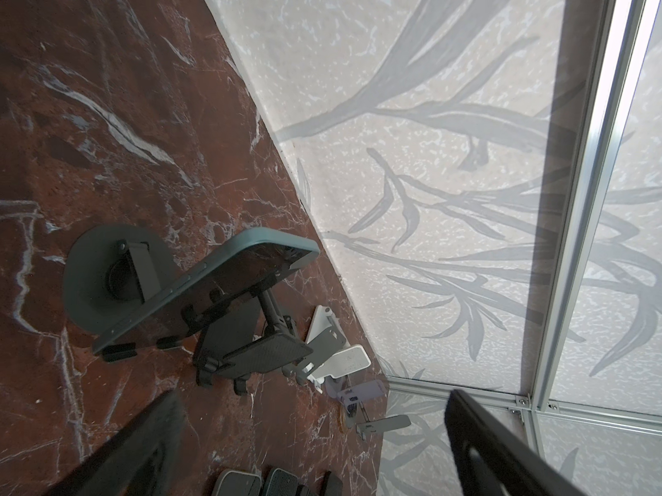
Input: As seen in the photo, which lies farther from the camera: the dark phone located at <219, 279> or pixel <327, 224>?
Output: Pixel <327, 224> is farther.
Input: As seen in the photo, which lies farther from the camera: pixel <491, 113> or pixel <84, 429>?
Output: Pixel <491, 113> is farther.
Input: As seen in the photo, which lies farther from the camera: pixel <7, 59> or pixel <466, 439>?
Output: Pixel <7, 59> is farther.
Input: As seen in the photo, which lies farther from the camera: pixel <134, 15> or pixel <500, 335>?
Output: Pixel <500, 335> is farther.
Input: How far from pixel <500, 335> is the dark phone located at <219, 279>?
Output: Roughly 27.6 inches in a straight line.
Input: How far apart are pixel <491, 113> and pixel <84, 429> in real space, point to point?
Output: Roughly 19.7 inches.
